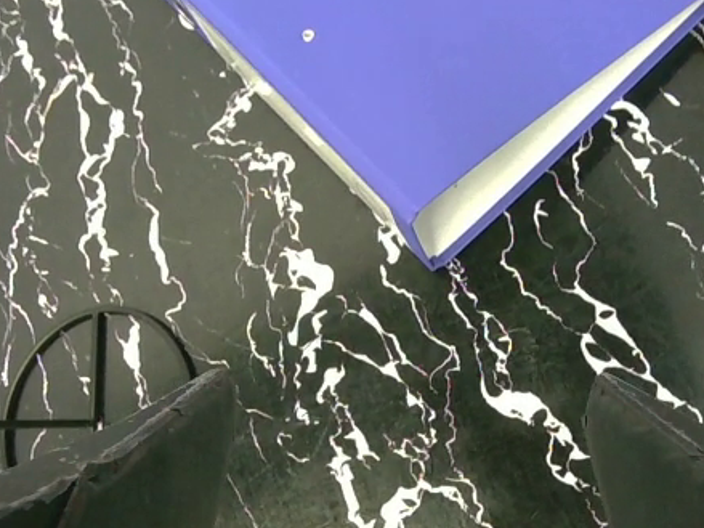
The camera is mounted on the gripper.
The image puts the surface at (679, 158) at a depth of 12.4 inches.
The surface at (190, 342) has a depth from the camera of 15.4 inches.
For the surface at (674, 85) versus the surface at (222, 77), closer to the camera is the surface at (674, 85).
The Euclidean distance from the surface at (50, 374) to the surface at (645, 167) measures 15.1 inches.
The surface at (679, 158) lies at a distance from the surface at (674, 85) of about 1.6 inches.
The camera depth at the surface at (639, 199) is 12.4 inches.
